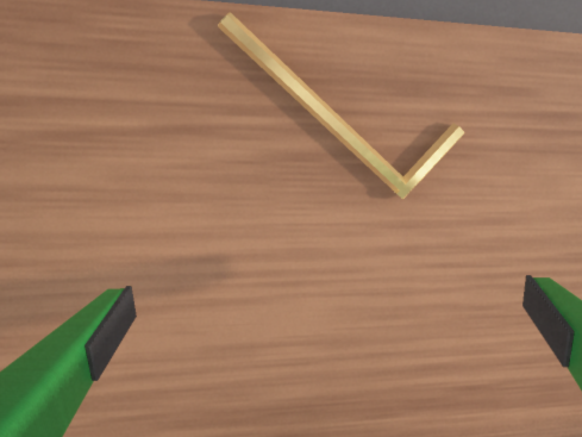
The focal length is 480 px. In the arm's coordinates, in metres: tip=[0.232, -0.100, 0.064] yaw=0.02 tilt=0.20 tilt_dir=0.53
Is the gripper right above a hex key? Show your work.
Hex key: at (333, 118)
Going straight down, the gripper lands at: (312, 250)
Error right in the image ≈ 0.006 m
Error up in the image ≈ 0.037 m
Image right, in the arm's axes = (cos(yaw), sin(yaw)) = (cos(0.02), sin(0.02)) = (1.000, 0.020)
Image up, in the arm's axes = (-sin(yaw), cos(yaw)) = (-0.020, 1.000)
Move = error right × image right + error up × image up = 0.006 × (1.000, 0.020) + 0.037 × (-0.020, 1.000) = (0.005, 0.037) m
Target = tip + move = (0.232, -0.100) + (0.005, 0.037) = (0.237, -0.063) m
Distance to move = √(0.005² + 0.037²) = 0.037 m
Lined up (within 0.02 m)? 0.037 ≥ 0.02, so no
